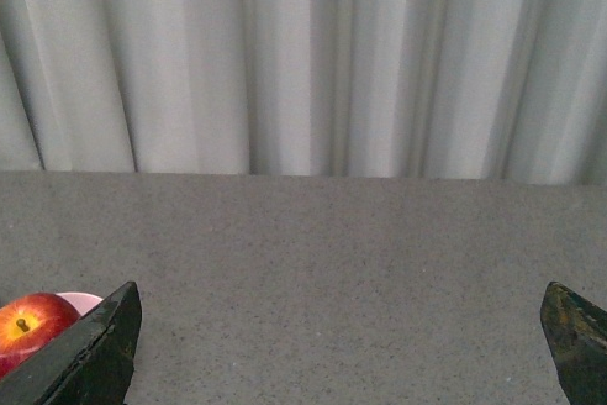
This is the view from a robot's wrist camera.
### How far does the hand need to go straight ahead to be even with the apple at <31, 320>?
Something like 18.6 cm.

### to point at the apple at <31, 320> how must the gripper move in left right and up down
I'd say 20.1 cm to the left and 19.9 cm down.

